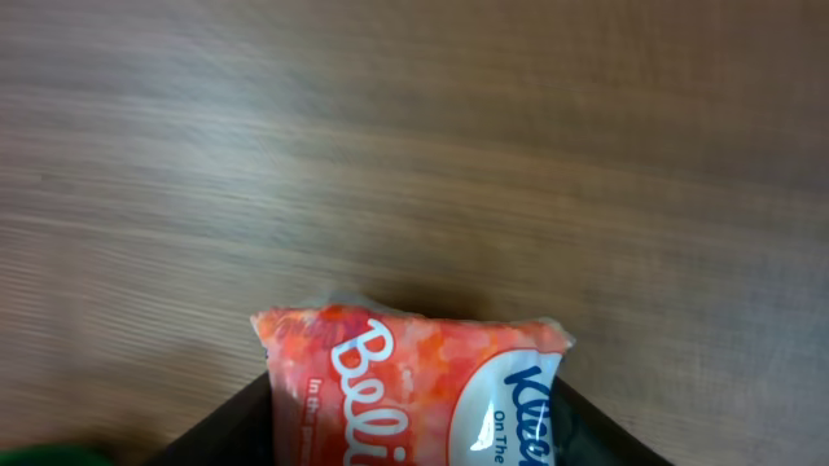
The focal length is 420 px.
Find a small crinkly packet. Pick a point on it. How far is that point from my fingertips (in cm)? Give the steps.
Where the fingertips would meet: pixel (409, 386), depth ≈ 9.5 cm
Small crinkly packet: pixel (409, 390), depth ≈ 7.8 cm
Ahead = object depth − fingertip depth = 7.8 − 9.5 = -1.7 cm
Right of the fingertips ≈ 0.0 cm
Down from the fingertips ≈ -0.5 cm
Straight-line distance = √(ahead² + right² + down²) = √((-1.7)² + 0.0² + (-0.5)²) = 1.8 cm
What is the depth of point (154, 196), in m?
0.136
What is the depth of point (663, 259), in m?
0.117
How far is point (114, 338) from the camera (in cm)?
14.2
